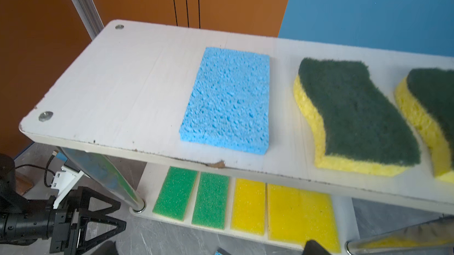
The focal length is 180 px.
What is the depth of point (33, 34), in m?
0.520
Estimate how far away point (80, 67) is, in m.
0.216
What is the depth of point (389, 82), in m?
0.212
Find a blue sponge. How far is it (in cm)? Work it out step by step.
Location: (225, 120)
Endpoints: (192, 92), (268, 105)
Span in the image = sqrt((268 - 192)^2 + (105 - 92)^2) = 77 px
Physical span: about 7.2 cm
Distance from the camera = focal length * physical span / span in the image = 180 * 7.2 / 77 = 16.8 cm
